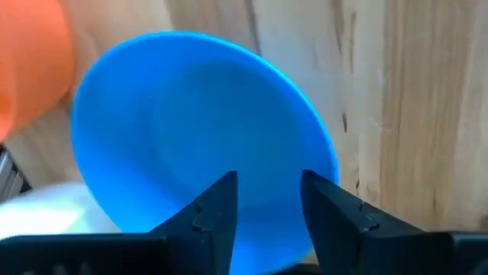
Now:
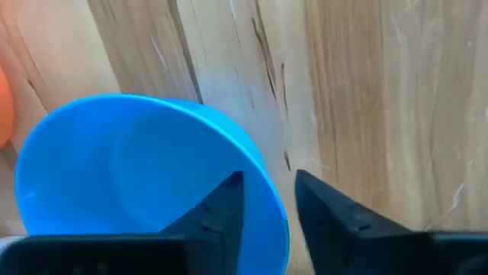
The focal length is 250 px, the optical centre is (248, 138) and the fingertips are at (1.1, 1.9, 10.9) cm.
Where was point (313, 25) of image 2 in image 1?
out of view
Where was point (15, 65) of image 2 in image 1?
[77, 13]
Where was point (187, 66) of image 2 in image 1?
[248, 13]
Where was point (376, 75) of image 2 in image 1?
[464, 25]
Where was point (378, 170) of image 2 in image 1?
[446, 137]
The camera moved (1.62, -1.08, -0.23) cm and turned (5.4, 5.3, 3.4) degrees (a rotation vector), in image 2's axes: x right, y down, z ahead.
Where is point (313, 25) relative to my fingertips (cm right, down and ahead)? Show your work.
Match in image 1: out of view, so can't triangulate
Depth by eye ≈ 10.9 cm
Right of the camera = (x - centre x) × depth / focal length = (313 - 248) × 10.9 / 250 = 2.8 cm
Down from the camera = (y - centre y) × depth / focal length = (25 - 138) × 10.9 / 250 = -4.9 cm
Offset = (right, down, depth) - fingertips = (2.8, -4.9, 10.9) - (1.1, 1.9, 10.9) = (1.7, -6.8, 0.0) cm
Between the fingers? no
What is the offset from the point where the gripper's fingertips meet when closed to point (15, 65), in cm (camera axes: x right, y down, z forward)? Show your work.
Match in image 1: (77, 13)
Lens distortion: small
Corrected for the turn = (77, 13) rotated by (-5.4, -5.3, -3.4) degrees = (42, 45)
Parallax in x = 42 - 15 = 27 px
Pixels from centre = 42 - 248 = -206 px
Depth = (focal length × move right - pixels from centre × move ahead) / parallax = (250 × 1.62 - (-206) × (-0.23)) / 27 = (405 - 47.38) / 27 = 357.62 / 27 = 13.2 cm
Right of the camera ≈ -12.5 cm
Down from the camera ≈ -3.9 cm
Offset = (right, down, depth) - fingertips = (-12.5, -3.9, 13.2) - (1.1, 1.9, 10.9) = (-13.6, -5.8, 2.3) cm
Between the fingers? no
